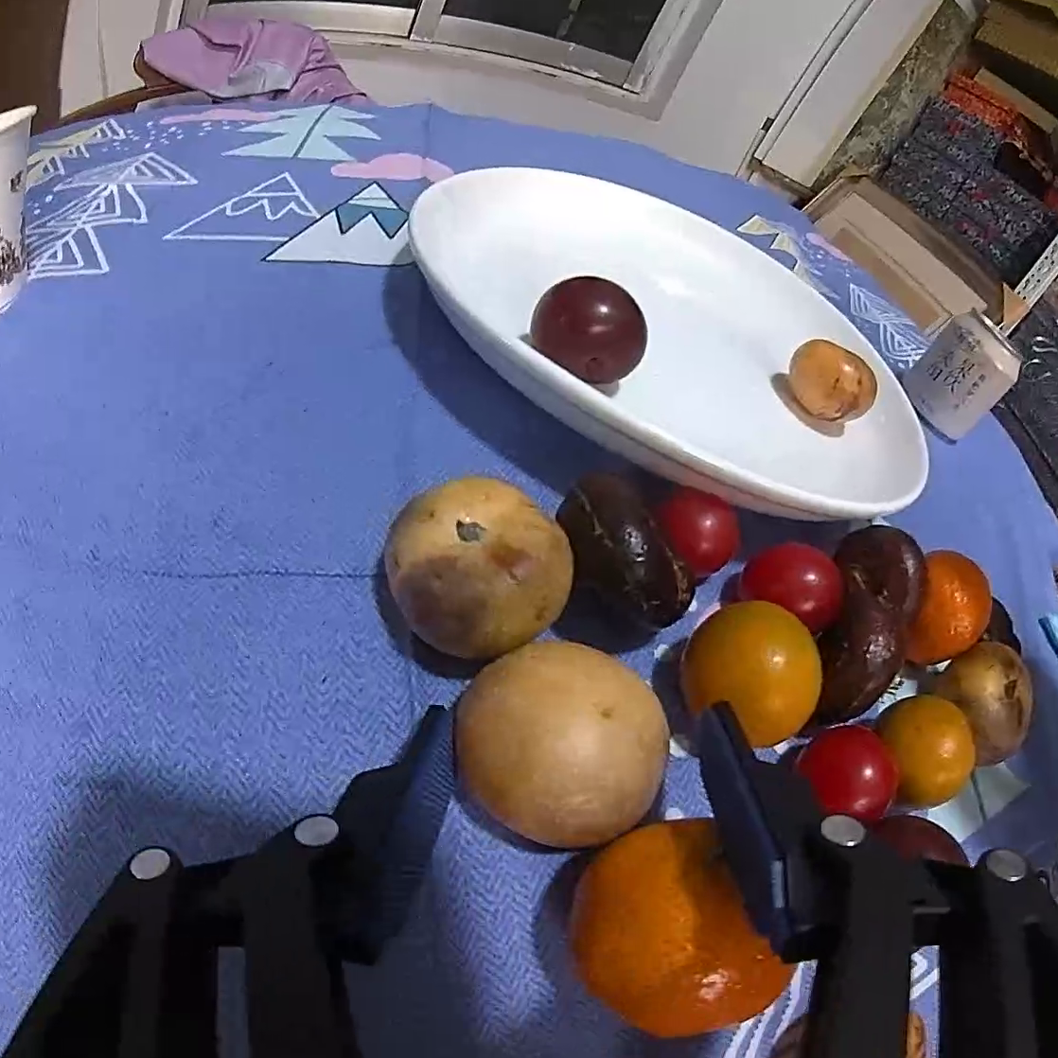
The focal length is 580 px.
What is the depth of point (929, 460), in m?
0.327
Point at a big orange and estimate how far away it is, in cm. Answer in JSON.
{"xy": [665, 942], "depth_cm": 8.6}
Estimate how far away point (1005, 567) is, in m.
0.288
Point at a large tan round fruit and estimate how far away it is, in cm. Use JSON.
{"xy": [560, 729], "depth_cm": 10.5}
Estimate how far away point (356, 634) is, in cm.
13.2
